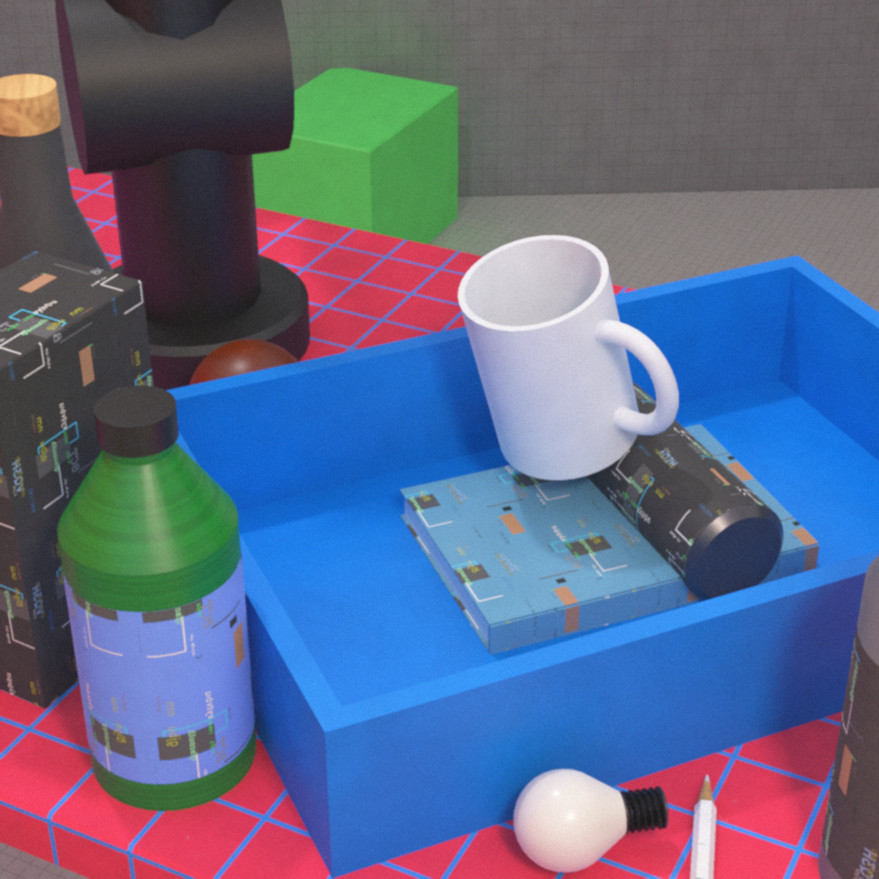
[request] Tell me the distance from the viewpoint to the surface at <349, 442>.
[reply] 34.0 inches
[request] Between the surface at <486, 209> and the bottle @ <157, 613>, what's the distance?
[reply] 106.3 inches
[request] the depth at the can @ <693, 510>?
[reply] 30.4 inches
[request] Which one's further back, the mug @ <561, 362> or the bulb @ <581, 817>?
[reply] the mug
